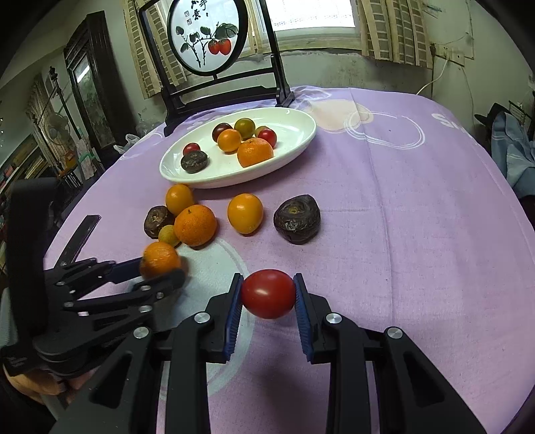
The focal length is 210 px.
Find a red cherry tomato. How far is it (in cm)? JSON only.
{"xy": [268, 294], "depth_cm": 10.1}
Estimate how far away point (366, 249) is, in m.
0.167
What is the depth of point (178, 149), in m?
0.339
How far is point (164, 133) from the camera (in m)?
0.511
